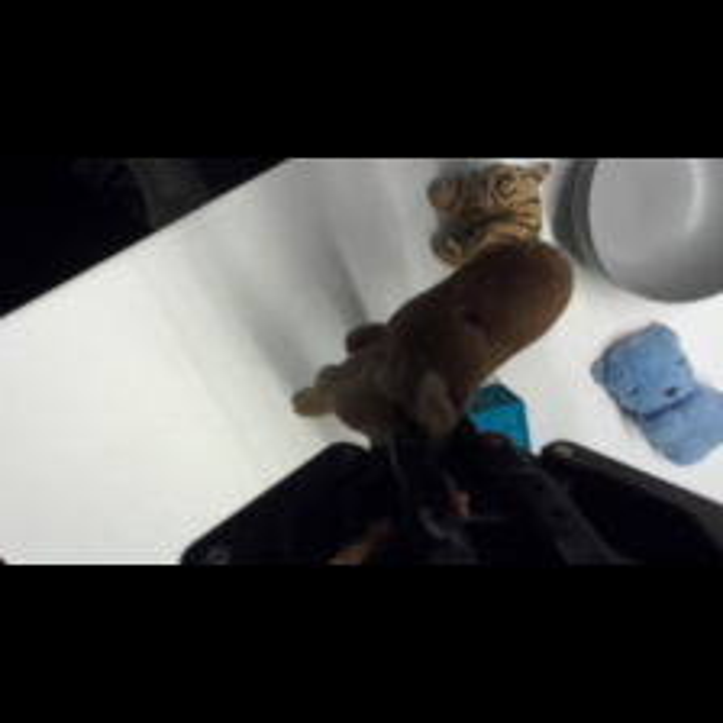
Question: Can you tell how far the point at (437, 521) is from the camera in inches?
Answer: Around 3.2 inches

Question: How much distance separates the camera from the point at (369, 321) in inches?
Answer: Around 14.9 inches

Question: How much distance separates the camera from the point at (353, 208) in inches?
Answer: Around 13.9 inches

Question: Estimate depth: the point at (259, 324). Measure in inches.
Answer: Around 14.8 inches

